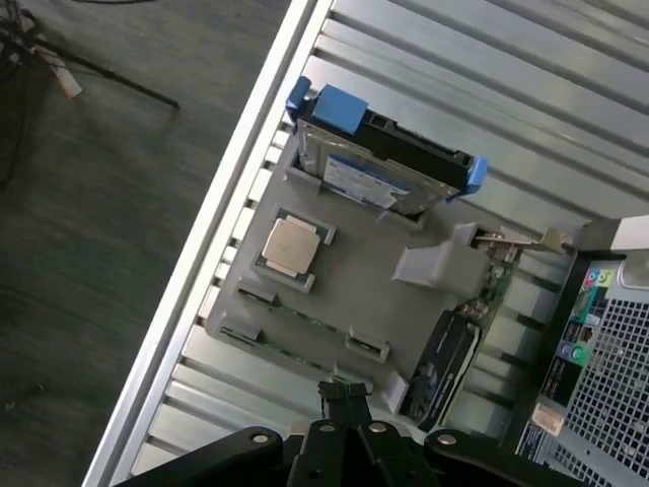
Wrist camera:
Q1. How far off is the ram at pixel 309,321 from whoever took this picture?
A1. 359 millimeters

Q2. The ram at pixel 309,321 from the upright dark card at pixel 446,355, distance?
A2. 121 millimeters

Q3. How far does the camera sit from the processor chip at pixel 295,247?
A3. 356 millimeters

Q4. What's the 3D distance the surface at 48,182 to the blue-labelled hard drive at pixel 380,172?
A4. 1301 millimeters

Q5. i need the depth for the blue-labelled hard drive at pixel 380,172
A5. 252 millimeters

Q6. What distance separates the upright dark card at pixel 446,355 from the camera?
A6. 306 millimeters

